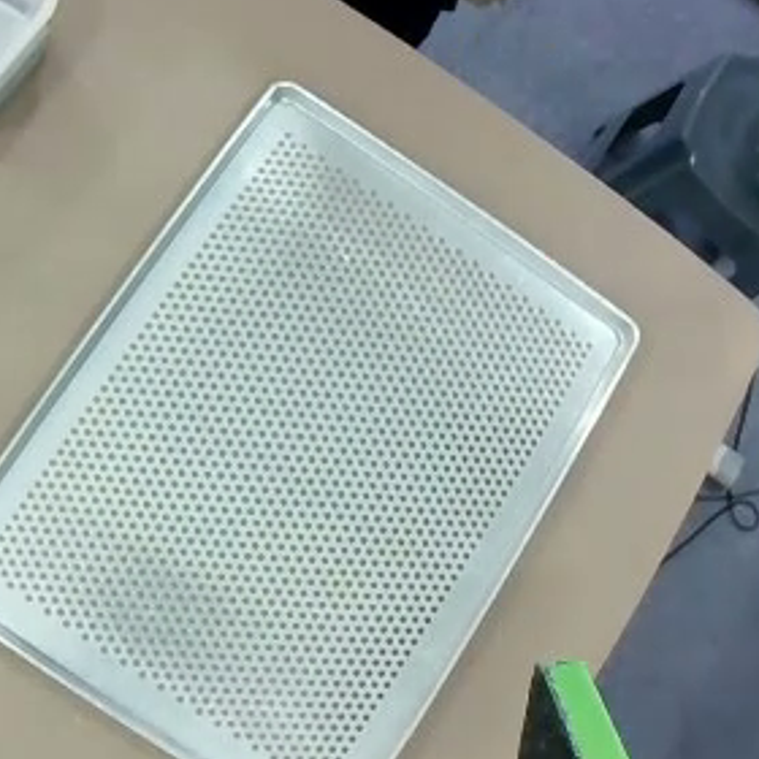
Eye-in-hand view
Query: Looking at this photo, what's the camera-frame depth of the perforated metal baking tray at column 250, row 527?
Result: 60.5cm
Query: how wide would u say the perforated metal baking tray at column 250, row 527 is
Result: 30.7cm
